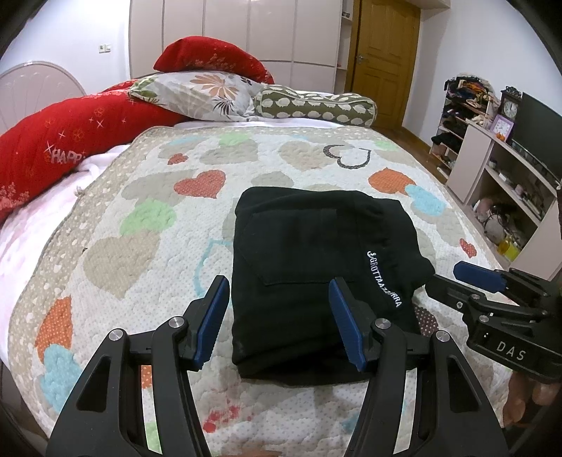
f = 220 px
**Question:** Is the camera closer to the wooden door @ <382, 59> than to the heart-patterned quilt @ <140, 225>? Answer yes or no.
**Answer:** No

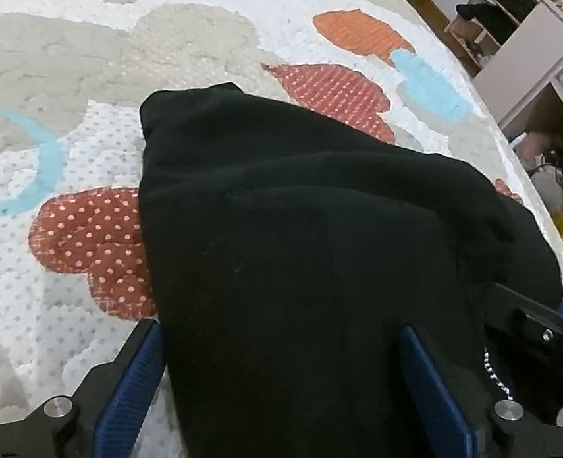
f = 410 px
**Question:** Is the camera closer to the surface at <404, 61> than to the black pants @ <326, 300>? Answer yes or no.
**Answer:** No

